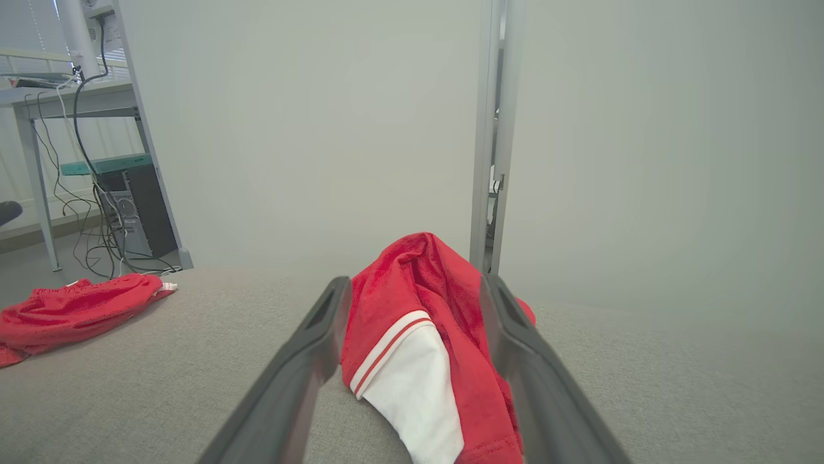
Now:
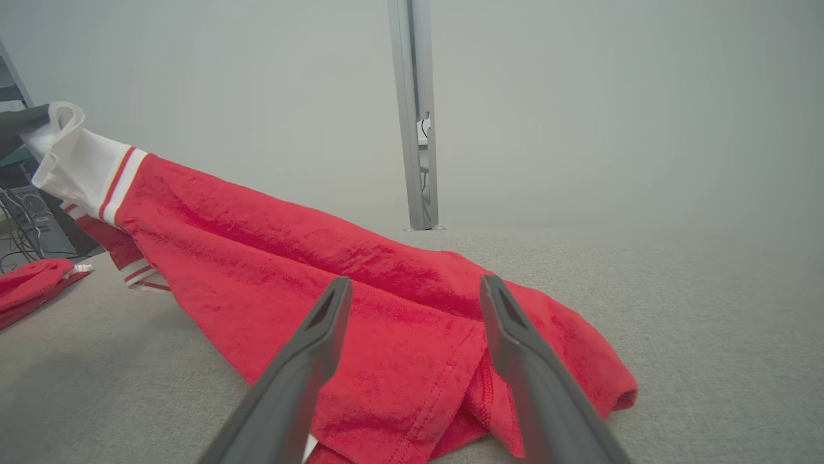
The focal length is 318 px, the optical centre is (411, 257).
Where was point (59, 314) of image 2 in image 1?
[145, 333]
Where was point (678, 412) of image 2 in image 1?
out of view
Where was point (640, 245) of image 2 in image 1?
[737, 351]
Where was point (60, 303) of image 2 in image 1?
[146, 320]
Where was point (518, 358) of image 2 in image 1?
on the gripper
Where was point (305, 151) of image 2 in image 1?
[376, 195]
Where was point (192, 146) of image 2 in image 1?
[275, 178]
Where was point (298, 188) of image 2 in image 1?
[364, 227]
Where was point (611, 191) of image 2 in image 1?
[690, 271]
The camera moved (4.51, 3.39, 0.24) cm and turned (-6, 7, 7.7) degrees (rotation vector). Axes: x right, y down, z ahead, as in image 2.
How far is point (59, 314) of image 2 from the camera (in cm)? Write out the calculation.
In image 1: (145, 333)
Lens distortion: too large to triangulate
Estimated depth ≈ 34.3 cm
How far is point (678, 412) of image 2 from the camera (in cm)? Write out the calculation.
In image 1: out of view, so can't triangulate
Estimated depth ≈ 18.9 cm
